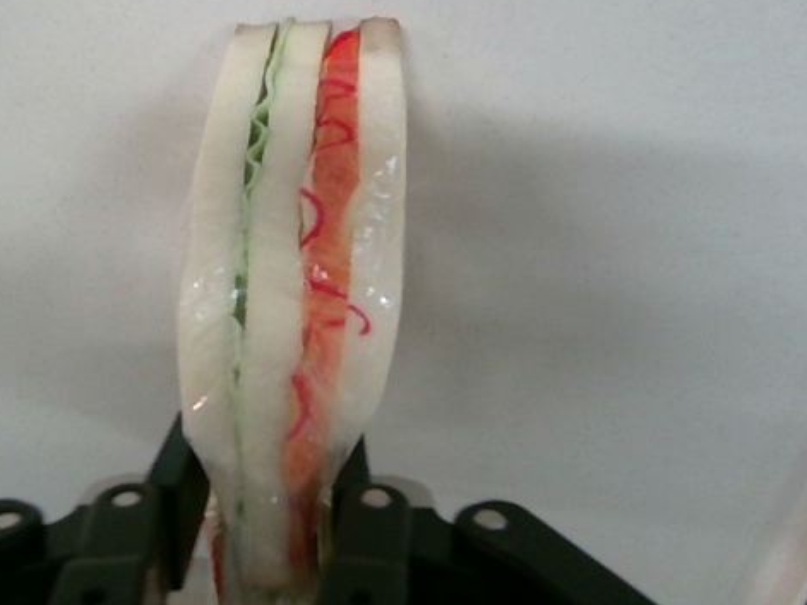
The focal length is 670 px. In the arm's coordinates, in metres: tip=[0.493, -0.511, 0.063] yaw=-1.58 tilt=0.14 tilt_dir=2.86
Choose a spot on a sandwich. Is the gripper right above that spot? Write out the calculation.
Sandwich: at (298, 275)
Going straight down, the gripper lands at: (272, 444)
Error right in the image ~ 0.009 m
Error up in the image ~ 0.050 m
Image right, in the arm's axes = (cos(yaw), sin(yaw)) = (cos(-1.58), sin(-1.58)) = (-0.009, -1.000)
Image up, in the arm's axes = (-sin(yaw), cos(yaw)) = (1.000, -0.009)
Move = error right * image right + error up * image up = 0.009 * (-0.009, -1.000) + 0.050 * (1.000, -0.009) = (0.050, -0.009) m
New position = tip + move = (0.493, -0.511) + (0.050, -0.009) = (0.543, -0.520) m
Distance to move = sqrt(0.050**2 + (-0.009)**2) = 0.051 m
Lined up (within 0.02 m)? 0.051 >= 0.02, so no
